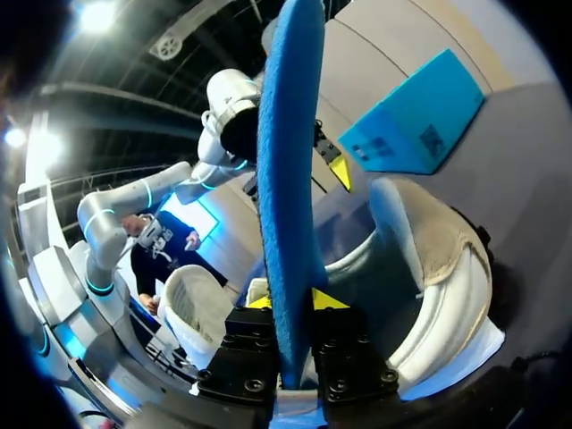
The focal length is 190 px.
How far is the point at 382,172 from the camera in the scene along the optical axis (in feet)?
1.46

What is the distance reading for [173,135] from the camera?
407.4cm

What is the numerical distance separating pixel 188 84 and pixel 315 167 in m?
4.17

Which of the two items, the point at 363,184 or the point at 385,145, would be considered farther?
the point at 363,184

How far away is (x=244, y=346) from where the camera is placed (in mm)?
64

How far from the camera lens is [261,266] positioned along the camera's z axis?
725 millimetres

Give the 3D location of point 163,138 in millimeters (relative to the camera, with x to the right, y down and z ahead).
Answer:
(-3722, -2218, 3821)

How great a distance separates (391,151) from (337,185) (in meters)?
0.46

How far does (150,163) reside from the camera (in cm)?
403.9

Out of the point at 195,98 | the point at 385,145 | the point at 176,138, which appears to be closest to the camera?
the point at 385,145

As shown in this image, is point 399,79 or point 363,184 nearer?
point 363,184

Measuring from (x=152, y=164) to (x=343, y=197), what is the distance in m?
5.96

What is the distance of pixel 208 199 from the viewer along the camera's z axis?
6.434ft

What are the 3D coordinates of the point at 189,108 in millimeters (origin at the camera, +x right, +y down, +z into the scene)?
(-2919, -2958, 3733)

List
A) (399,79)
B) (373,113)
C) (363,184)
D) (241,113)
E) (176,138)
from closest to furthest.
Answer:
(241,113) → (373,113) → (363,184) → (399,79) → (176,138)

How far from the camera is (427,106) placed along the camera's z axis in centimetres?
21.4

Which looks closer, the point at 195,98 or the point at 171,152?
the point at 195,98

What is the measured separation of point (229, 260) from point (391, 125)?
215.9 cm

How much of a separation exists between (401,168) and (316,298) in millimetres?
346

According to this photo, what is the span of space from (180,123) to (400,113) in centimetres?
562.8

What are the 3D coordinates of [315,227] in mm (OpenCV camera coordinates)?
(50, 23, 578)

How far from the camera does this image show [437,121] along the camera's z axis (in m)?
0.22

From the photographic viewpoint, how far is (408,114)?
221 millimetres
